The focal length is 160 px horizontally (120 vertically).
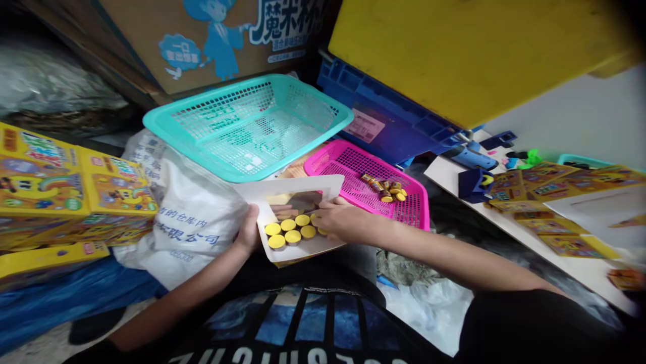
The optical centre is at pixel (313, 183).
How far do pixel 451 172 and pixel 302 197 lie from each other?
0.602m

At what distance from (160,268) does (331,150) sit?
0.530 metres

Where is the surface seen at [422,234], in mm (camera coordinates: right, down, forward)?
(147, 91, 213)

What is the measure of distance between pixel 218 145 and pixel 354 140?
40.5cm

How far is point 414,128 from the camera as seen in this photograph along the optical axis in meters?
0.362

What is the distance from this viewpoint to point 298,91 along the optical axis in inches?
16.08

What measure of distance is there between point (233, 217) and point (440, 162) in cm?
75.9

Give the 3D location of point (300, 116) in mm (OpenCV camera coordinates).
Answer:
(-38, -255, 453)

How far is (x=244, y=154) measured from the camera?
0.370 metres

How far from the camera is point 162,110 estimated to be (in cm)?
27.5

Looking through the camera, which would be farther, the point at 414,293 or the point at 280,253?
the point at 414,293

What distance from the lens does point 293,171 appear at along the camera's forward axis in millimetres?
441

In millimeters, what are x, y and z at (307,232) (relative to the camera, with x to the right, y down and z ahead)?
(-12, 130, 320)

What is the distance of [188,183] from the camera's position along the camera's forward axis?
11.60 inches

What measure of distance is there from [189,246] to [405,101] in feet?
1.853

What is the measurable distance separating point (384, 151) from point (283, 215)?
0.414 metres

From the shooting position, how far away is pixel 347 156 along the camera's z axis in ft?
1.738

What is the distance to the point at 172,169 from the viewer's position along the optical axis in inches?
11.50

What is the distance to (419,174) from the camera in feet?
2.755
